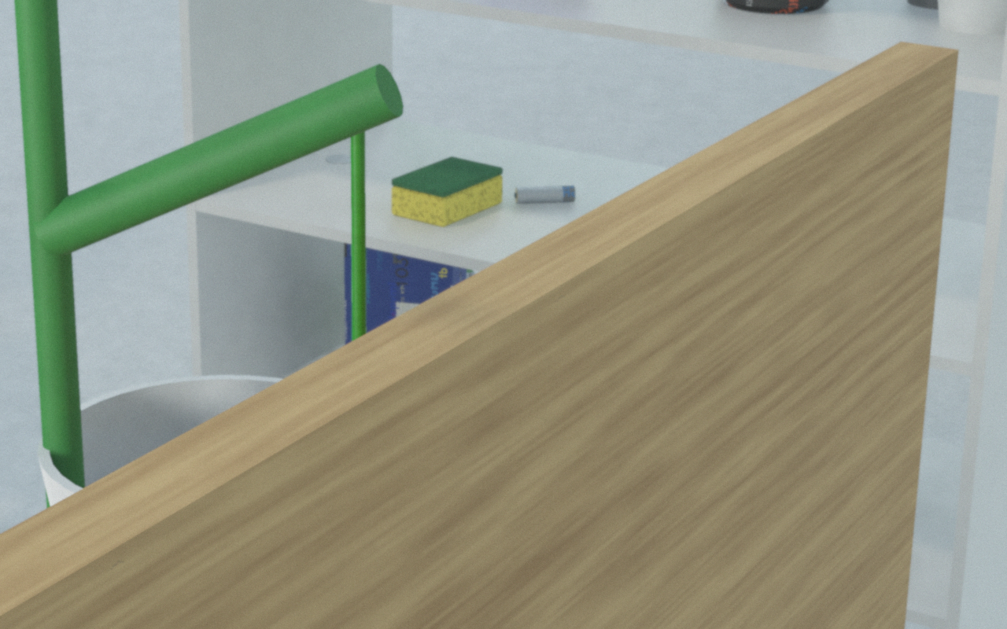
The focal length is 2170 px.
Q: which is nearer, the surface at <597, 473> or the surface at <96, 265>
Options: the surface at <597, 473> | the surface at <96, 265>
A: the surface at <597, 473>
Q: What is the distance between the camera and the surface at <150, 424>?
Options: 0.6 metres | 1.4 metres
A: 0.6 metres
Q: Distance of the surface at <71, 351> from the lens?
Options: 0.6 metres | 1.9 metres | 1.0 metres
A: 0.6 metres
Q: How much distance separates the camera from the surface at <990, 49>?
Options: 1.5 metres | 0.9 metres | 0.5 metres
A: 1.5 metres
Q: Compute the norm of the vector from the surface at <71, 351> to the surface at <481, 148>.
Options: 0.7 metres | 1.4 metres
A: 1.4 metres
Q: What's the distance from my viewpoint to the surface at <84, 329>?
Options: 6.4 metres | 3.2 metres
A: 3.2 metres
